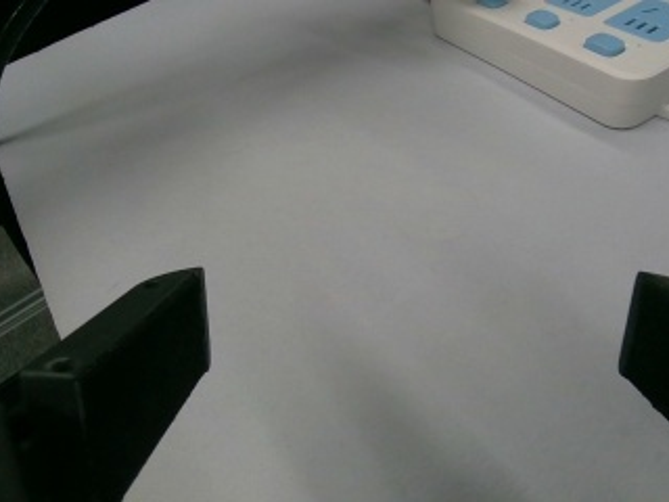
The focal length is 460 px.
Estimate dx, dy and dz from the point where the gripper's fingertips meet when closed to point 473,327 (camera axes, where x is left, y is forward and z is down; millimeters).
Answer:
(-36, 58, 23)

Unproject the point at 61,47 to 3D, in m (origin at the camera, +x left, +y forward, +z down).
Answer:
(0.269, 0.467, -0.202)

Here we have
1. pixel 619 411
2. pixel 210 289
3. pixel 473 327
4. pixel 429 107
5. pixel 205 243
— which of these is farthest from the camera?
pixel 429 107

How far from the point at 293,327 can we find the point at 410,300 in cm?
5.0

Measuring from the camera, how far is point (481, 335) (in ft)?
0.55

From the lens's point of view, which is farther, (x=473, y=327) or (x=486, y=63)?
(x=486, y=63)

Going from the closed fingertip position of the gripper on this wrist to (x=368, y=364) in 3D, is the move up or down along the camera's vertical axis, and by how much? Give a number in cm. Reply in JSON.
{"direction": "down", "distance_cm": 3.7}

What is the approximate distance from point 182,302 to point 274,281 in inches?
4.86

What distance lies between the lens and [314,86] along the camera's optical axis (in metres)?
0.31

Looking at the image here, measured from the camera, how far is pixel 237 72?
35.0cm

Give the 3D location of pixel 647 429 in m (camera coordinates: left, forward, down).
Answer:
(-0.096, 0.133, 0.055)

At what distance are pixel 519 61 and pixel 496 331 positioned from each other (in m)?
0.17

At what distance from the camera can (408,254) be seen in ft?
0.66

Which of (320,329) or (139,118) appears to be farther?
(139,118)

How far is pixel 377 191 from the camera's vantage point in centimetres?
23.0

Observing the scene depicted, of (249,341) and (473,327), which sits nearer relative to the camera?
(473,327)

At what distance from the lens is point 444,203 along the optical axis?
21.3cm

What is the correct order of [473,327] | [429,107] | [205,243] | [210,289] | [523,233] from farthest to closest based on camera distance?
[429,107] → [205,243] → [210,289] → [523,233] → [473,327]

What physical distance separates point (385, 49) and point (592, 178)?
181 millimetres

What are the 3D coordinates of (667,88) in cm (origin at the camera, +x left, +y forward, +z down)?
(-15.5, 19.9, -7.6)

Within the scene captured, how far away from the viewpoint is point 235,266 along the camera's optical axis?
0.22 m

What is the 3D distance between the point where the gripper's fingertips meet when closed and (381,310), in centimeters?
7.6

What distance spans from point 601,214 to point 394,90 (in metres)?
0.15

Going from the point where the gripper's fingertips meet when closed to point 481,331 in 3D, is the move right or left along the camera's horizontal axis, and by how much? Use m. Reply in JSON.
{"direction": "right", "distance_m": 0.039}

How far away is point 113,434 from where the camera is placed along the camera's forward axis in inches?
2.61

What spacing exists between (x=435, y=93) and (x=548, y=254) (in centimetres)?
13.5

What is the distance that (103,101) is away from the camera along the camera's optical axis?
0.37 m
